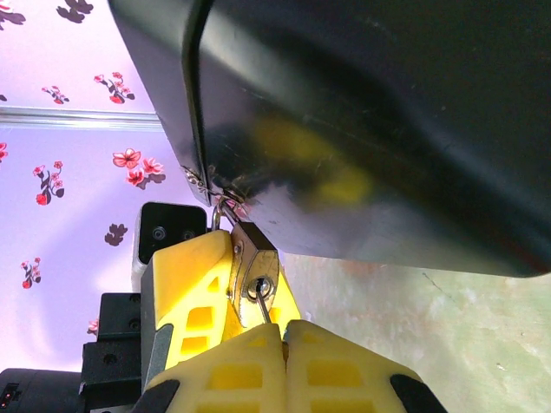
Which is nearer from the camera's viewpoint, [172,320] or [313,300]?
[172,320]

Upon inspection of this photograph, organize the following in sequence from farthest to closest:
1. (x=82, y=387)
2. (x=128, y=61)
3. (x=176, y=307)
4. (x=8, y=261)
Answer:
(x=8, y=261), (x=128, y=61), (x=82, y=387), (x=176, y=307)

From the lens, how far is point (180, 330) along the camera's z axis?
0.121 meters

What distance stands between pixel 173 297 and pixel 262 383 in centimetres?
6.5

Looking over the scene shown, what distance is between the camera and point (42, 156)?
0.841 metres

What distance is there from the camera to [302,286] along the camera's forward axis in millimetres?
612

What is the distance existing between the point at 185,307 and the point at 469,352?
7.07 inches

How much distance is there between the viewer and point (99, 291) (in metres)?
0.772

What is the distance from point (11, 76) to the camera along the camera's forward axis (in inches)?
28.89

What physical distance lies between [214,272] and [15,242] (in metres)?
0.877

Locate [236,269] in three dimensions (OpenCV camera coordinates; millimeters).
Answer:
(-14, 22, 118)

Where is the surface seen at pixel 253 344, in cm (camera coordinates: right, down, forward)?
(-0.5, 3.2, 7.8)

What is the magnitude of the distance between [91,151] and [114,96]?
0.517 feet

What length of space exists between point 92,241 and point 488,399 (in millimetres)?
830

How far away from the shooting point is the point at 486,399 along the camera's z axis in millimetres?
189

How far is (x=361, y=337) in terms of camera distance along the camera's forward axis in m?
0.358

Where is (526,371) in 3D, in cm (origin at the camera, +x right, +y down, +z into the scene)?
(12.5, 8.2, 16.5)

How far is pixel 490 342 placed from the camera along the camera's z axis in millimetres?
186

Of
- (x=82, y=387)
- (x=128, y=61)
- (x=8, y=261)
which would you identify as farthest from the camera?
(x=8, y=261)

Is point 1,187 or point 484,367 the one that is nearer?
point 484,367

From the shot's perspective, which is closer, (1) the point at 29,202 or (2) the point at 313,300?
(2) the point at 313,300

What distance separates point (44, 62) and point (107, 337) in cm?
76.1

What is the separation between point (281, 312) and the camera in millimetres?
137
